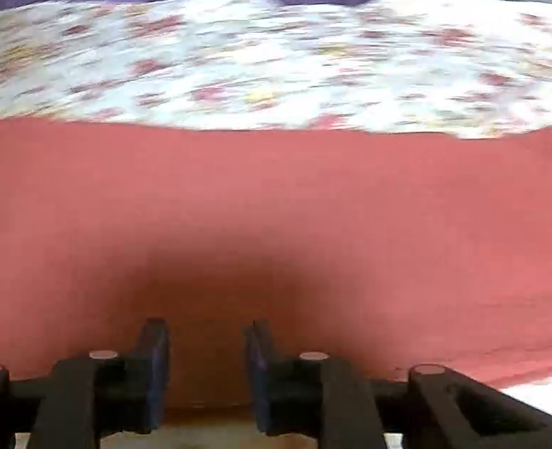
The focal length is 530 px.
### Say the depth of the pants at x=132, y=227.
22 centimetres

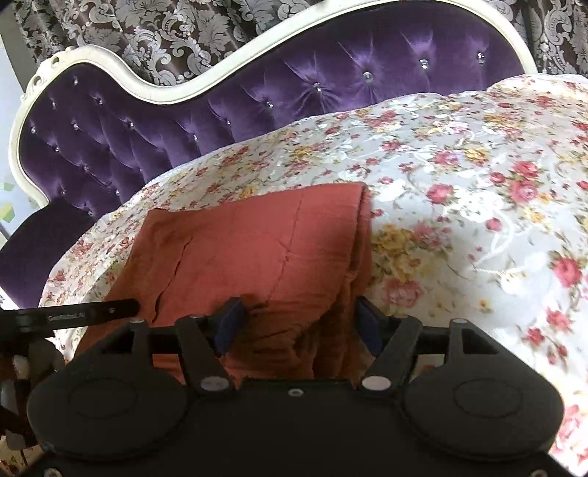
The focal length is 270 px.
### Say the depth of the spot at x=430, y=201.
18 centimetres

